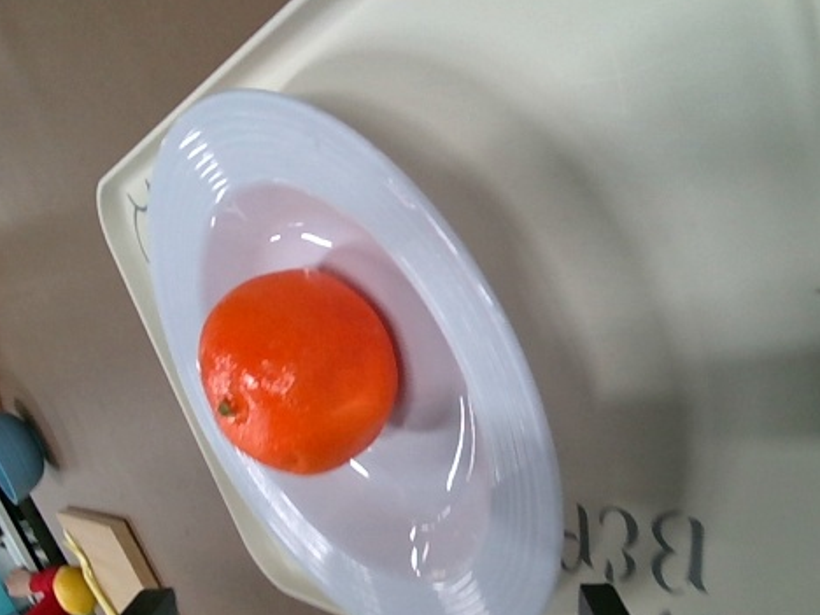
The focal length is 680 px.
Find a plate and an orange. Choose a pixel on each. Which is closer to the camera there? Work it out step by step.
Plate: pixel (430, 537), depth ~ 27.0 cm
Orange: pixel (298, 358), depth ~ 21.4 cm
Compare the depths: 21.4 < 27.0
Answer: orange
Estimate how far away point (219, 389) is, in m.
0.226
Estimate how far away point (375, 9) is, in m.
0.200
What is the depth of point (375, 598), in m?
0.294
